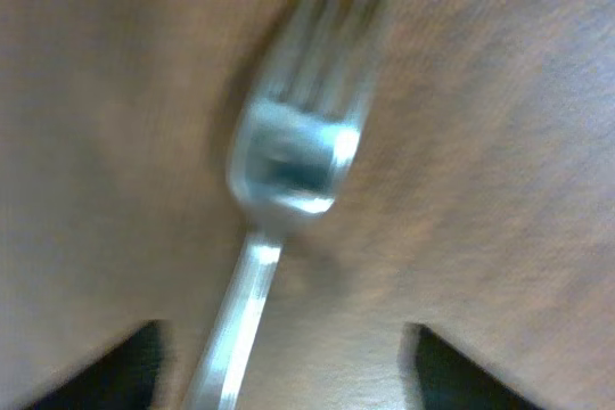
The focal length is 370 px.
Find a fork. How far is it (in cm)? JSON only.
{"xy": [305, 108], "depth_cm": 9.6}
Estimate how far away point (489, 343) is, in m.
0.117
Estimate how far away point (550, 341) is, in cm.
11.2
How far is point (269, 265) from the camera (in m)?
0.124
